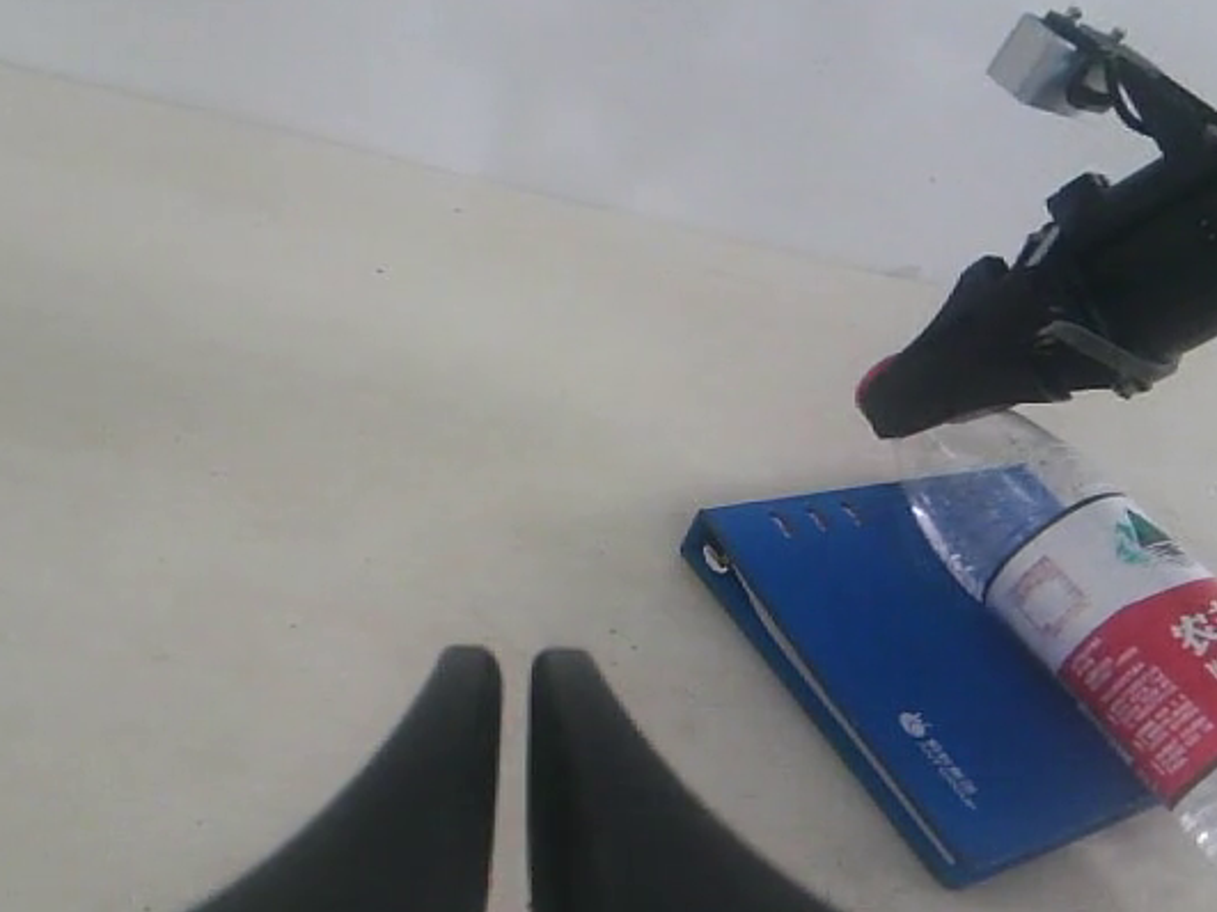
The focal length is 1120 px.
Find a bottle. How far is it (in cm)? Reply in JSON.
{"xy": [1147, 638], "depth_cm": 34.1}
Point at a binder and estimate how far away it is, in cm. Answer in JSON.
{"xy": [963, 736], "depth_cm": 37.9}
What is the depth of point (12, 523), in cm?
35.9
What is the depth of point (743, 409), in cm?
54.5
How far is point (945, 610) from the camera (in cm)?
42.8
